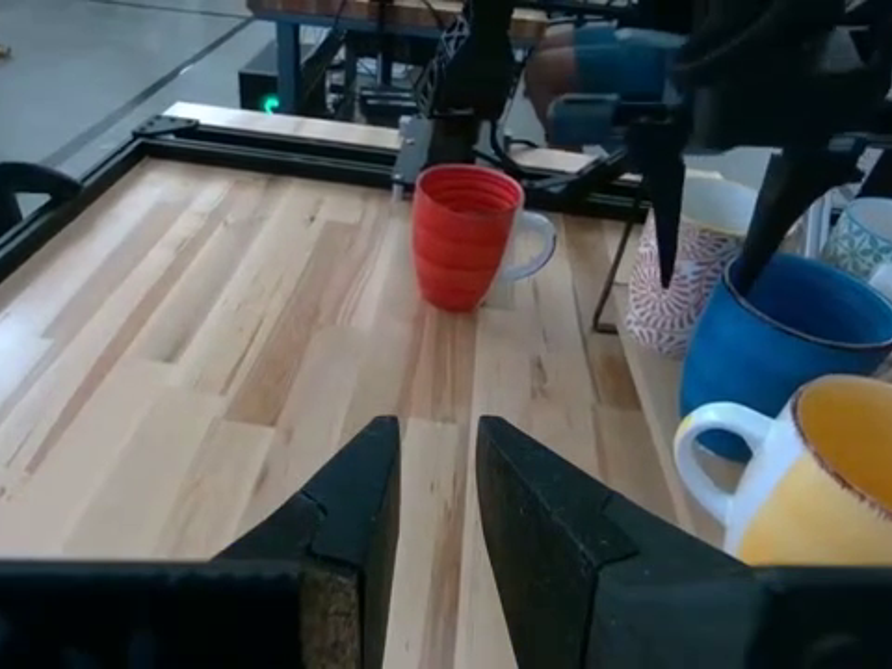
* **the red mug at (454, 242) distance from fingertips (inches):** 15
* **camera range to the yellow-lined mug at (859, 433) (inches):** 11
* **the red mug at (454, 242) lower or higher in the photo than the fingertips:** higher
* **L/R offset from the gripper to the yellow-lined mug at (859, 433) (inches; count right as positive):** +8
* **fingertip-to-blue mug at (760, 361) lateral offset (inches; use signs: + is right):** +7
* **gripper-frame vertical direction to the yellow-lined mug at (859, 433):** down
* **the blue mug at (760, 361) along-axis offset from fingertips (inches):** 7
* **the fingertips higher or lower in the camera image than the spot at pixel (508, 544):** higher
